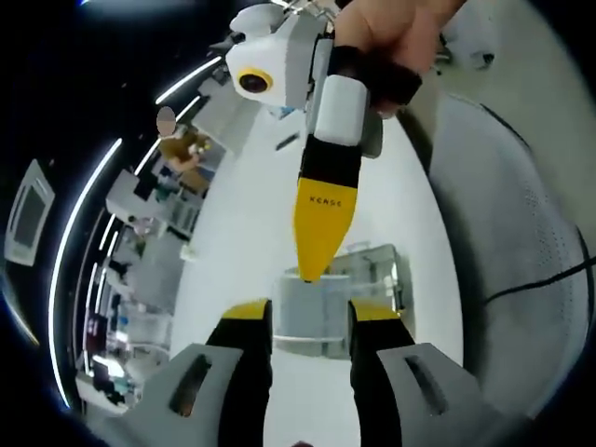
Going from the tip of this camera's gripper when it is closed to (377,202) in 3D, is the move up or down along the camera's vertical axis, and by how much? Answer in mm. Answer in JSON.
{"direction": "up", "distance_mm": 79}

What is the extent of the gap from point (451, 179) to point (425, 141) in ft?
4.076

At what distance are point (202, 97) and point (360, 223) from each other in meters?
5.529

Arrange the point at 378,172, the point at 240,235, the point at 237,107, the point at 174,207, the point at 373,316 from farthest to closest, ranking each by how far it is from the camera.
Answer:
1. the point at 174,207
2. the point at 237,107
3. the point at 240,235
4. the point at 378,172
5. the point at 373,316

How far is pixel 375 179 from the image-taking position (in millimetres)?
386

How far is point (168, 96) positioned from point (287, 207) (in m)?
5.343

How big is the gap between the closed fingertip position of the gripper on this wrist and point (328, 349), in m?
0.195

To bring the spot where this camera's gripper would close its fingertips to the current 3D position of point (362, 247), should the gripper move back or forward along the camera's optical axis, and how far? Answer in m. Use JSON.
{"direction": "forward", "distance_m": 0.193}

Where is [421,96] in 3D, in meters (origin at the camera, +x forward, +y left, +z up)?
(1.397, -1.097, 1.159)

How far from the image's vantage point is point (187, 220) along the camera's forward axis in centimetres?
247.0

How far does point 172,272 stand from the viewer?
99.2cm

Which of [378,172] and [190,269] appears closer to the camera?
[378,172]

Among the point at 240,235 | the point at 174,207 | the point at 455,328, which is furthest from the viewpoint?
the point at 174,207

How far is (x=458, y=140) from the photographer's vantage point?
188mm

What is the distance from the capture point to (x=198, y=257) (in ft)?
2.732

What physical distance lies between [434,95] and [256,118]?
5.262 ft

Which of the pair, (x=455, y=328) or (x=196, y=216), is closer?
(x=455, y=328)

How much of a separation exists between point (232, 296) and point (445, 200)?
57.7cm

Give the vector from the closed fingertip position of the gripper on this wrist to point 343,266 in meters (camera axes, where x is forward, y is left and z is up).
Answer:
(0.191, -0.062, -0.030)

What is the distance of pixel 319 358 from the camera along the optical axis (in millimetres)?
282

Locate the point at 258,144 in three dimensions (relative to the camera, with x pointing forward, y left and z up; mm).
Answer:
(965, 252, 379)

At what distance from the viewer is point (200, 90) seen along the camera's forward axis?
3863mm

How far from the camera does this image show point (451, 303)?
200mm

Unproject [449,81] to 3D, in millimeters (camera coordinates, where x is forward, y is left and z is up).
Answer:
(1193, -1389, 1325)

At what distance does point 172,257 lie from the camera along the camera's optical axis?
103.4cm

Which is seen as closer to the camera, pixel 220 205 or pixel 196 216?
pixel 220 205

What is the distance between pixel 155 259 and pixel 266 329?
1.281 meters
